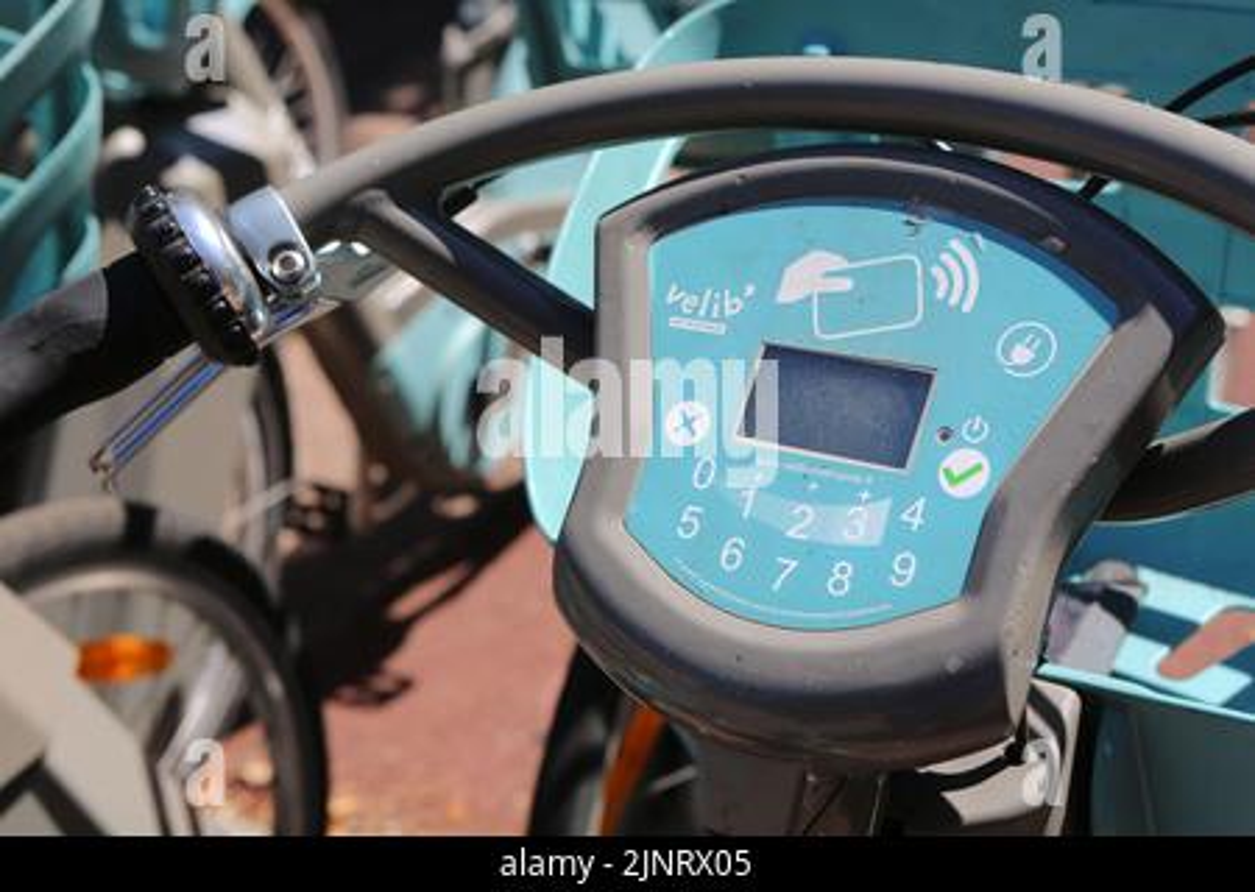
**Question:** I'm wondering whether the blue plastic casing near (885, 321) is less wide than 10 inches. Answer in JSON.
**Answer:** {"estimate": true}

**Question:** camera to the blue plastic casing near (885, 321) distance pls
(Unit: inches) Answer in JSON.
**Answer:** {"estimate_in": 45.2}

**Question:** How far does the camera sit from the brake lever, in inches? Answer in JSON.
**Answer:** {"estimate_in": 46.7}

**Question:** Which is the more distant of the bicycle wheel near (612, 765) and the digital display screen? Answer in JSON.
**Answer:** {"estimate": "bicycle wheel"}

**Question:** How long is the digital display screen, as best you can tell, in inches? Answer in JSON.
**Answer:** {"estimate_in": 2.5}

